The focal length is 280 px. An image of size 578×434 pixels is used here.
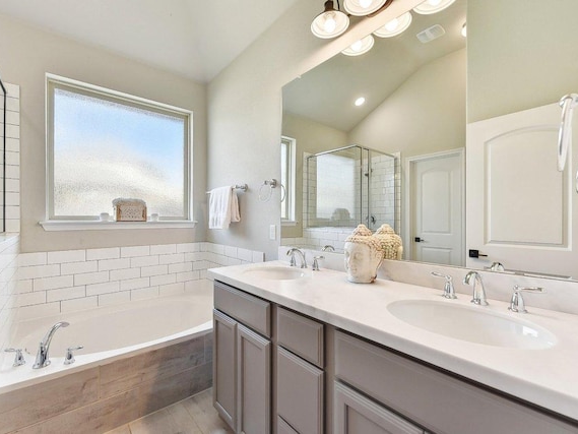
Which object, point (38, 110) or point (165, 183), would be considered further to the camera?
point (165, 183)

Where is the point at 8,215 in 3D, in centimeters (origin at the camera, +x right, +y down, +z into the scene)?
(-200, -1, 195)

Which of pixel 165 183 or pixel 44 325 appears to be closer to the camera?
pixel 44 325

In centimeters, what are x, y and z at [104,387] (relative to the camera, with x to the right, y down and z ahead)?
(-105, 97, 157)

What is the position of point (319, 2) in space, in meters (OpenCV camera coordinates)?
(0.20, -1.38, 1.78)

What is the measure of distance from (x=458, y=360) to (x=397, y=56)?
1.43 m

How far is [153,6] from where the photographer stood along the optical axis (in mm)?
2285

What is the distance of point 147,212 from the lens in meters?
2.65

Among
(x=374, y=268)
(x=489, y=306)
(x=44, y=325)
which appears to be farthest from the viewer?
(x=44, y=325)

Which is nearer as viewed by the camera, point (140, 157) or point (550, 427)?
point (550, 427)

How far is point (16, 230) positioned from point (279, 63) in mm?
2284

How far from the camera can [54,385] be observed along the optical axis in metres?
1.43

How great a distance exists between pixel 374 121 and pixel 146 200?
7.27 ft

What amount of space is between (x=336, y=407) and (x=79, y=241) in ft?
7.73

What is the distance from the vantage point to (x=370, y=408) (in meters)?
0.81

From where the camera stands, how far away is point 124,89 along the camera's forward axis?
247 cm

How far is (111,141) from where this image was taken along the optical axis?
8.09ft

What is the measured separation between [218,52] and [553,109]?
252 centimetres

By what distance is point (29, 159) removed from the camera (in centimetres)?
204

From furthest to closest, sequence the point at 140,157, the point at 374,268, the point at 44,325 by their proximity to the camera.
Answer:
the point at 140,157 > the point at 44,325 > the point at 374,268

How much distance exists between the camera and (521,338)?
0.82 m

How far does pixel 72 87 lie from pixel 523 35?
2938 millimetres

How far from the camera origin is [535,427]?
1.75 ft
